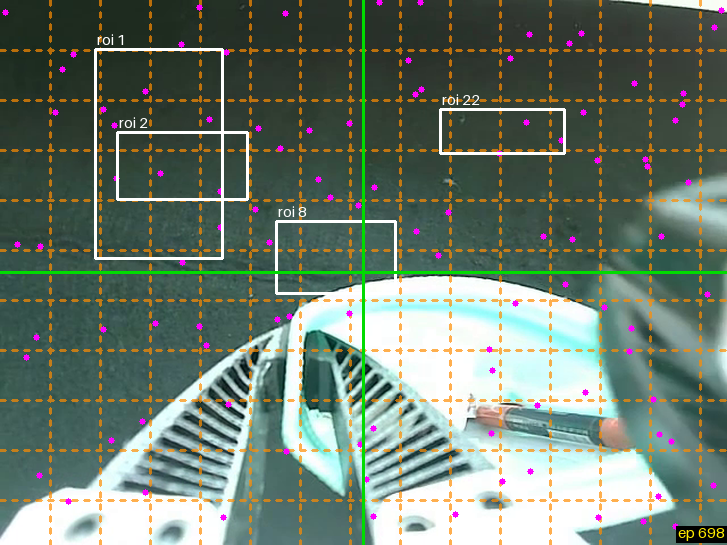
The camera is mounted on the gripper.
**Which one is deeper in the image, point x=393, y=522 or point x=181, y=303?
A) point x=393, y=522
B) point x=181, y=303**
B) point x=181, y=303

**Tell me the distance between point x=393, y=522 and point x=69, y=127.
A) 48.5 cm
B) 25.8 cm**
A) 48.5 cm

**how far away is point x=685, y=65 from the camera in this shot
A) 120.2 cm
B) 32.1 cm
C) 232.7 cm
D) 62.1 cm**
B) 32.1 cm

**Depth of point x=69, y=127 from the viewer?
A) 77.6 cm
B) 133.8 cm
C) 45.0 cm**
C) 45.0 cm

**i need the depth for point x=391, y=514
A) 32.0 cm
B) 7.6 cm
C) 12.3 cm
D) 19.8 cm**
B) 7.6 cm

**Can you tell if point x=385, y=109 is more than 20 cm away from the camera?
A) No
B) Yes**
B) Yes

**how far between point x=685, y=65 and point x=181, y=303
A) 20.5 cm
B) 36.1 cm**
B) 36.1 cm

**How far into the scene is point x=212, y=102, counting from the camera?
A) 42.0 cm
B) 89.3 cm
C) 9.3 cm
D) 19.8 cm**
A) 42.0 cm

